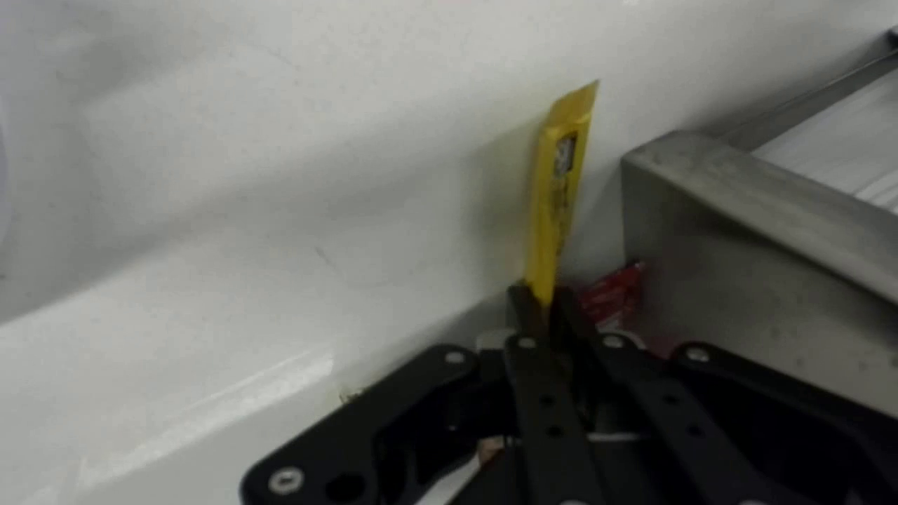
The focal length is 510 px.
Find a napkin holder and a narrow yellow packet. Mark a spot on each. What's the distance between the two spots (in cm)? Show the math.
Napkin holder: at (744, 217), depth ≈ 13.3 cm
Narrow yellow packet: at (557, 189), depth ≈ 15.0 cm
Offset in the image plane ≈ 4.6 cm
Depth offset = 15.0 - 13.3 = 1.7 cm
Distance = √(offset in the image plane² + depth offset²) = √(4.6² + 1.7²) = 4.9 cm
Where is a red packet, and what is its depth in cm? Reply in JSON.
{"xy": [612, 291], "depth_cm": 18.9}
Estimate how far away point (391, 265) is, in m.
0.149
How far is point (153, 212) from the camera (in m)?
0.116
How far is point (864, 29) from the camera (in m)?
0.178
